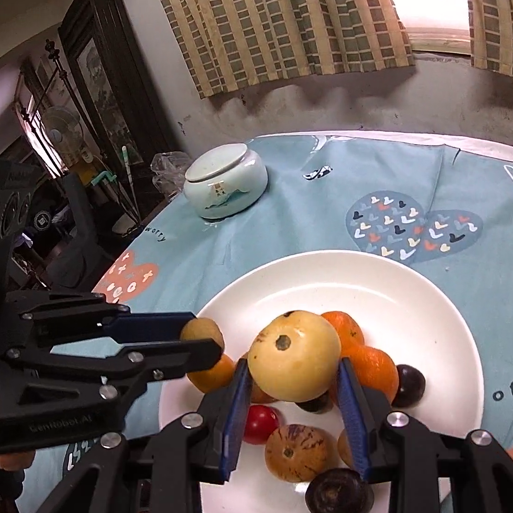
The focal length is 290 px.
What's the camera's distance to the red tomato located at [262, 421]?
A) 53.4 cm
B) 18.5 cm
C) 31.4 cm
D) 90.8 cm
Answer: B)
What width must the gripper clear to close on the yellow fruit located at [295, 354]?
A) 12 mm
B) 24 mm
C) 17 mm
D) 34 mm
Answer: D)
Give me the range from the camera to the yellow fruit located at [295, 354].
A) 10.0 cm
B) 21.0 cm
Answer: A)
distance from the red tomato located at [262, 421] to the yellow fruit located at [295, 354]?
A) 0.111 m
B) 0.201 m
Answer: A)
